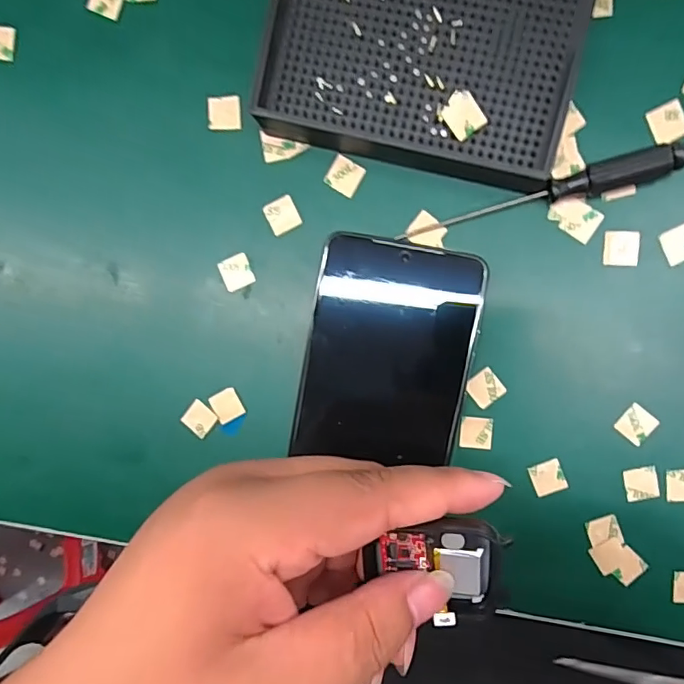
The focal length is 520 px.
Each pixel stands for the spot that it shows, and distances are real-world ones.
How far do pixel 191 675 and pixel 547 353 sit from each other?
0.651ft

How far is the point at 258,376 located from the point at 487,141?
0.508 ft

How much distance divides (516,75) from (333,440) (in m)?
0.184

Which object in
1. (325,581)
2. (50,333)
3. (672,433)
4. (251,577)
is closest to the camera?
(251,577)

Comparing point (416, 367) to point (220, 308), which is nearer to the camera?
point (416, 367)

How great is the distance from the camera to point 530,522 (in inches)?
9.54

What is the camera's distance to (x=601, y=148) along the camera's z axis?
0.789 feet

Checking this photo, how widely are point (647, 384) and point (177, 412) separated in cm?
23.7

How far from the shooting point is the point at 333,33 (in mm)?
254

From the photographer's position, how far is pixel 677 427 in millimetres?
231

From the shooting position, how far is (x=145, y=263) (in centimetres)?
28.7

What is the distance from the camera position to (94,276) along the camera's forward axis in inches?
11.43

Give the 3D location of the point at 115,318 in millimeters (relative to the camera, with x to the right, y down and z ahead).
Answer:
(-117, -10, 290)

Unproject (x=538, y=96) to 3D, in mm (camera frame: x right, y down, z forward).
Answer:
(87, -106, 235)

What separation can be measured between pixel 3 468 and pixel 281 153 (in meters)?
0.230

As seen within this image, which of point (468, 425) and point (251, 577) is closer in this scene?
point (251, 577)

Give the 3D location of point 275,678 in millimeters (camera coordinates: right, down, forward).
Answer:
(-17, 85, 124)

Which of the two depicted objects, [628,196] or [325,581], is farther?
[628,196]

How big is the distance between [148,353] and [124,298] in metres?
0.031

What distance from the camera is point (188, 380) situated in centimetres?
28.2

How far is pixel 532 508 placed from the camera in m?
0.243

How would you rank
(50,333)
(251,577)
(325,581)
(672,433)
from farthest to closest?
1. (50,333)
2. (672,433)
3. (325,581)
4. (251,577)

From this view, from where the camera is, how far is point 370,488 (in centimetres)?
14.4
